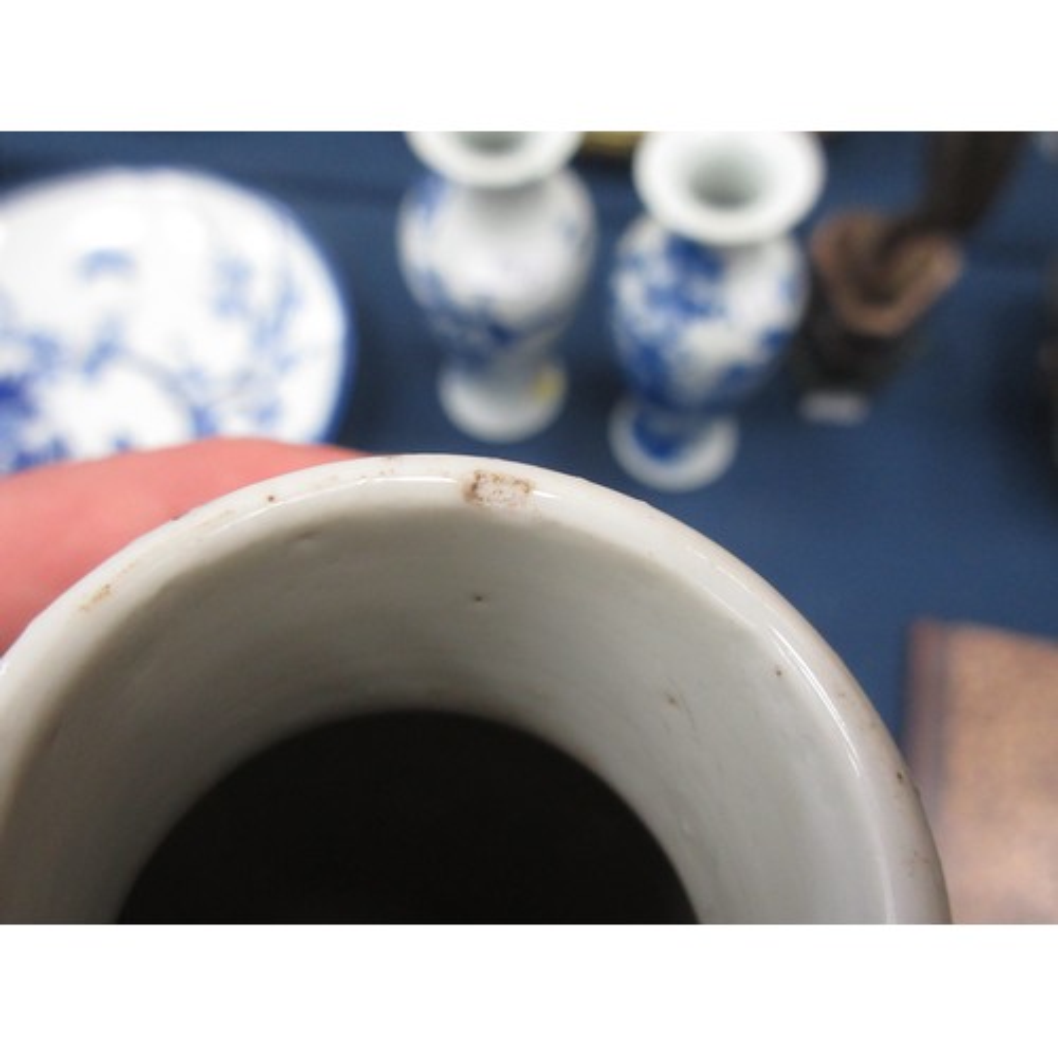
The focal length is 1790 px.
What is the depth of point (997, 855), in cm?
67.1
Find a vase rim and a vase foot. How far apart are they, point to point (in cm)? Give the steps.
Vase rim: pixel (728, 183), depth: about 70.7 cm
Vase foot: pixel (676, 460), depth: about 76.7 cm
Gap in the image plane: about 10.8 cm
Depth gap = 76.7 - 70.7 = 6.0 cm
Straight-line distance = sqrt(gap in the image plane^2 + depth gap^2) = sqrt(10.8^2 + 6.0^2) = 12.4 cm
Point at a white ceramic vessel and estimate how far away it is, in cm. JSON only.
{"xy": [707, 295], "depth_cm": 69.7}
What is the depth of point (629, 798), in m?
0.458
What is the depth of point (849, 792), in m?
0.400
